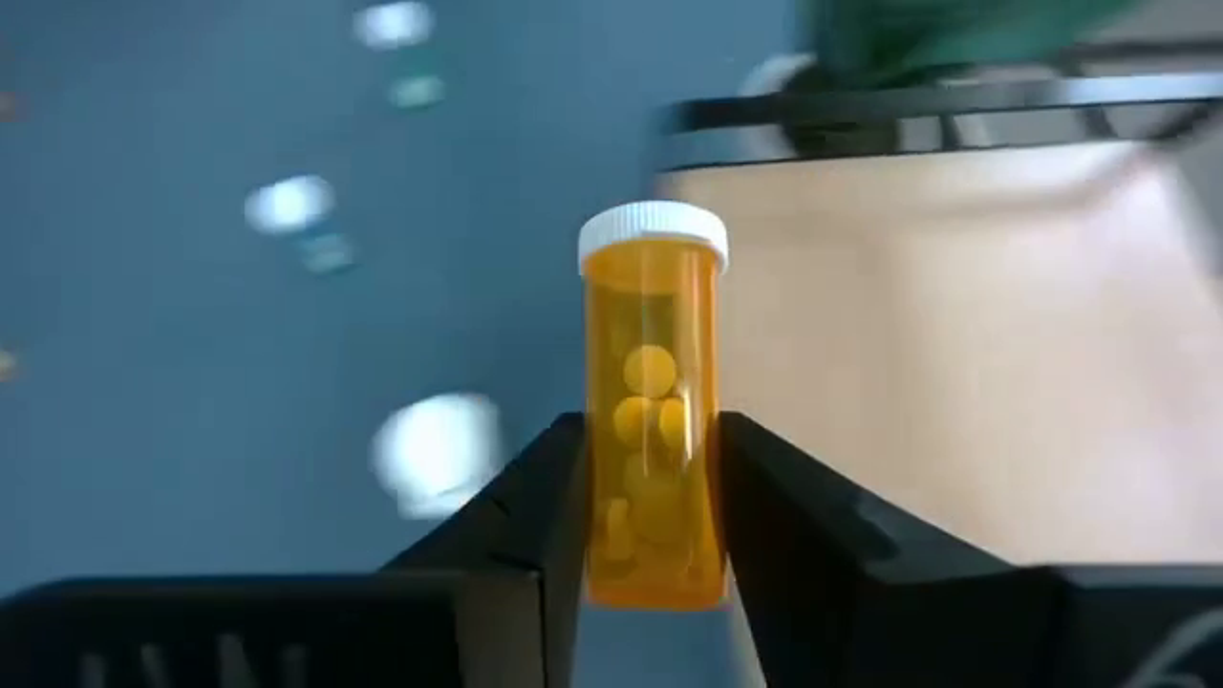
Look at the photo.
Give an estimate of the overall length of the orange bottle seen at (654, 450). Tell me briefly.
0.057 metres or so.
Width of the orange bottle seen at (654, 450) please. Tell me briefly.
Roughly 0.021 metres.
